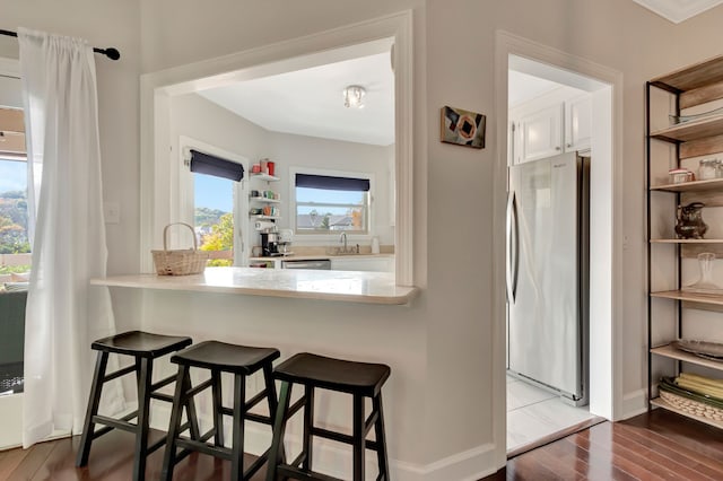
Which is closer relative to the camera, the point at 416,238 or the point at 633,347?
the point at 416,238

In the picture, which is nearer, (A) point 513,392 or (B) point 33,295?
(B) point 33,295

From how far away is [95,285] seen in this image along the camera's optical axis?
201 cm

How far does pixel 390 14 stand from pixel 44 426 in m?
2.71

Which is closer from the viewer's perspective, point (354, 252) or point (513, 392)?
point (513, 392)

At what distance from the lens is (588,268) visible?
2449 millimetres

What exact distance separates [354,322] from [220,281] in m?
0.71

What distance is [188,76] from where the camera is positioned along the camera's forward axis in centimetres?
210

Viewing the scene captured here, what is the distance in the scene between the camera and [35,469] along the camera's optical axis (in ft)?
5.75

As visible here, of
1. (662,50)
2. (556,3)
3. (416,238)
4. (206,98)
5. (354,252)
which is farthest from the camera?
(354,252)

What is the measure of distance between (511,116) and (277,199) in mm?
2948

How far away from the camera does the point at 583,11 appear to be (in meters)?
2.05

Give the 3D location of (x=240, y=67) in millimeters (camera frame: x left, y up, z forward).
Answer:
(668, 954, 1965)

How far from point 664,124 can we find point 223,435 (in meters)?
3.29

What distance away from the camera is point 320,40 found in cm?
176

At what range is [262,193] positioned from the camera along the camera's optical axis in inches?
177

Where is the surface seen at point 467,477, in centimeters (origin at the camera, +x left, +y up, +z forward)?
(-50, -111, 168)

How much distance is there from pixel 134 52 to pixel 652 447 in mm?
3770

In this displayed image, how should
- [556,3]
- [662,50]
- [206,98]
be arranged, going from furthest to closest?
[206,98] > [662,50] > [556,3]

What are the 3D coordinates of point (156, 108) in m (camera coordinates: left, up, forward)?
(1.27, 0.81, 2.21)

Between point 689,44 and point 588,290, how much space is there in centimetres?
180

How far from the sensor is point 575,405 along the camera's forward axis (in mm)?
2428

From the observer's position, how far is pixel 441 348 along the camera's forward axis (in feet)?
5.36
